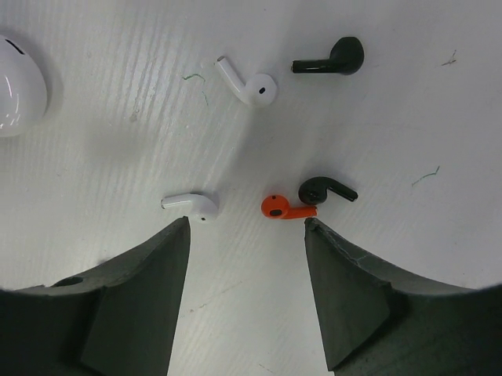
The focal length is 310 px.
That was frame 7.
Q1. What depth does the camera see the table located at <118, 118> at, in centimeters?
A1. 16.0

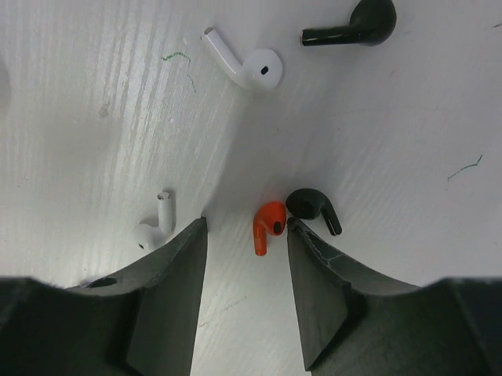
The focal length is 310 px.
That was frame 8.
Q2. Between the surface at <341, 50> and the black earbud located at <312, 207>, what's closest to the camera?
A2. surface at <341, 50>

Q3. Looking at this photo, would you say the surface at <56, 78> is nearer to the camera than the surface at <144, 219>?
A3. Yes

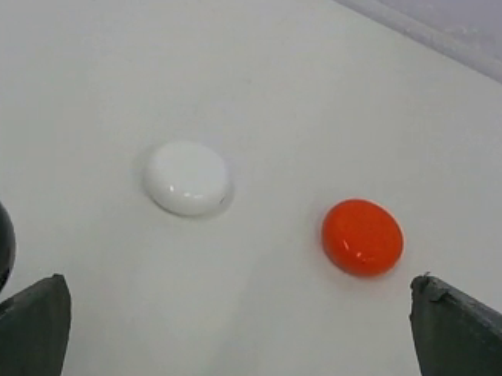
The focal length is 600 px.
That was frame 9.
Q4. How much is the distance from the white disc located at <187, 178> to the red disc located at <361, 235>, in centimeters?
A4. 10.4

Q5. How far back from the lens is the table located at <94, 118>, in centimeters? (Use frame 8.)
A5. 12.8

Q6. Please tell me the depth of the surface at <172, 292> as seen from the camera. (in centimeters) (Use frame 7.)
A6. 11.4

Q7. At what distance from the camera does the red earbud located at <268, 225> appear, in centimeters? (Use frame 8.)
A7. 14.2

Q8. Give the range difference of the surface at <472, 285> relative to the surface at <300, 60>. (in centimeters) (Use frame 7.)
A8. 5.2

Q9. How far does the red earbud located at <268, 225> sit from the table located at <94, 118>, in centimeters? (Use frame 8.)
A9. 8.9

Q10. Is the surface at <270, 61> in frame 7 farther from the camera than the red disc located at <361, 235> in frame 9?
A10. No

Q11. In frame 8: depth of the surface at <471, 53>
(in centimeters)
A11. 11.7

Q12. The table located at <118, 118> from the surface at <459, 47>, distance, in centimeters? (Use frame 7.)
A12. 17.1

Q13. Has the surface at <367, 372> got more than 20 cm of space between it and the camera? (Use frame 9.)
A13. Yes

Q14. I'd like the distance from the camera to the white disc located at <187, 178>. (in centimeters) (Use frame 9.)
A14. 33.6

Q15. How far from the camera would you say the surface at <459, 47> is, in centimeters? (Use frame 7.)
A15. 14.2

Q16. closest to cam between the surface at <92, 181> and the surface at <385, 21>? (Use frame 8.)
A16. surface at <385, 21>

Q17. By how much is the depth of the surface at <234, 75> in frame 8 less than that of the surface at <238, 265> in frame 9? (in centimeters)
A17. 21.3

